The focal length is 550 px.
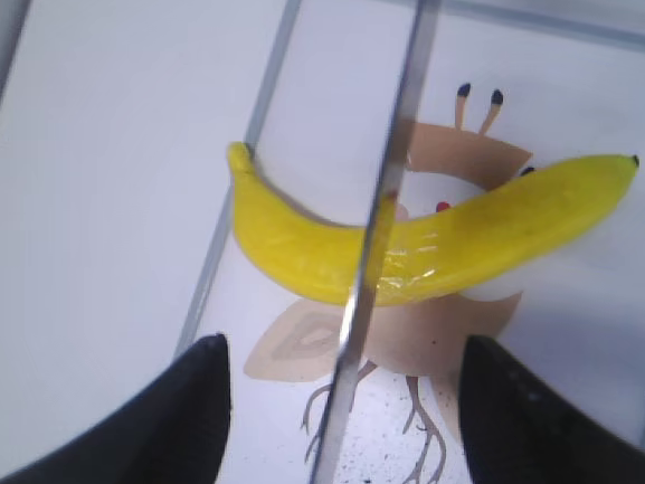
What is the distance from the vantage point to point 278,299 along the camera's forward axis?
284 mm

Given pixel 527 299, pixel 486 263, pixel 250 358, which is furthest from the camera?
pixel 250 358

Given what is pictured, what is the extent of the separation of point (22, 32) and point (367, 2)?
0.222 metres

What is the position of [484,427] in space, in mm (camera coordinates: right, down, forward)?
(31, 35, 105)

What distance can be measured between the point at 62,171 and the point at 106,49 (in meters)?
0.077

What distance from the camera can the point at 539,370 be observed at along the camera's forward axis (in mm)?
248

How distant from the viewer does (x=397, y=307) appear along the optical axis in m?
0.266

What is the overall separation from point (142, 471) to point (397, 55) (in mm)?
247

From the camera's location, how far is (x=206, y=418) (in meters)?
0.106

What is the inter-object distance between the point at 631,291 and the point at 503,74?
0.116 m

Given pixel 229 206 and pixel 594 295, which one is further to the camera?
pixel 229 206

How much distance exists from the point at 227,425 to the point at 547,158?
0.656 feet

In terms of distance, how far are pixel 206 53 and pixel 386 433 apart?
0.225 metres

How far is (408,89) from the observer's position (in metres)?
0.275

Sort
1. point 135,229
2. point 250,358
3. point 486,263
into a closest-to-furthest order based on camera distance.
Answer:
point 486,263 → point 250,358 → point 135,229

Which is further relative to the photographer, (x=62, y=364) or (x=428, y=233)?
(x=62, y=364)

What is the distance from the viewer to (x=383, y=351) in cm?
26.7

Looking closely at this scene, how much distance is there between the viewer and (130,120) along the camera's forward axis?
32.2 centimetres

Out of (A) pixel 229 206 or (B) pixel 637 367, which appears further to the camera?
(A) pixel 229 206

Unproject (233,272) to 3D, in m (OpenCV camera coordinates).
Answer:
(-0.047, 0.016, 0.293)

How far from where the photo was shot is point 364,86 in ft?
0.922

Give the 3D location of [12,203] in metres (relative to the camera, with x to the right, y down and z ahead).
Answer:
(-0.188, -0.023, 0.340)

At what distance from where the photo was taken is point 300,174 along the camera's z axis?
0.940 ft
